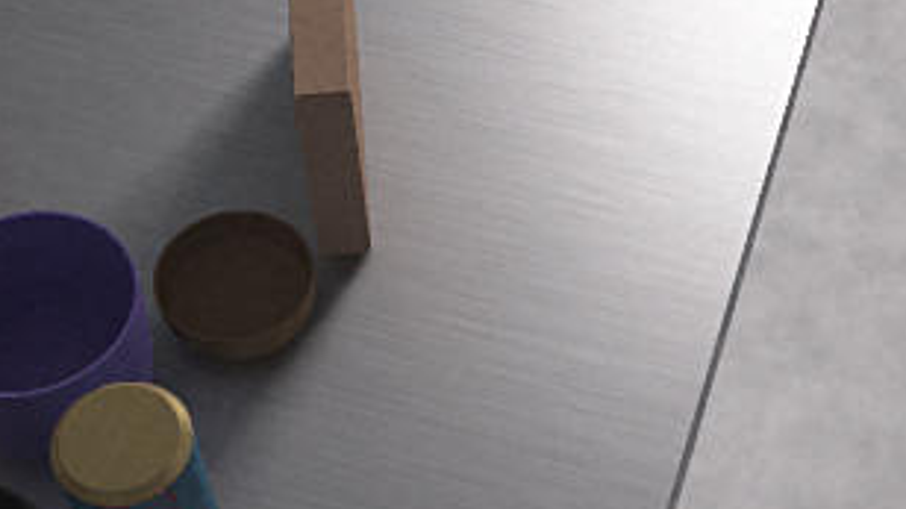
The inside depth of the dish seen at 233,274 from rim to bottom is 1.7 centimetres.
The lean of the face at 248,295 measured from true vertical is 90 degrees.
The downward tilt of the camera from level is 55 degrees.
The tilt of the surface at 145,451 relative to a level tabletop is 0 degrees.
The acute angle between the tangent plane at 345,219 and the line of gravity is 0 degrees.
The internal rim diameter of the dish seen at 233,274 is 7.2 centimetres.
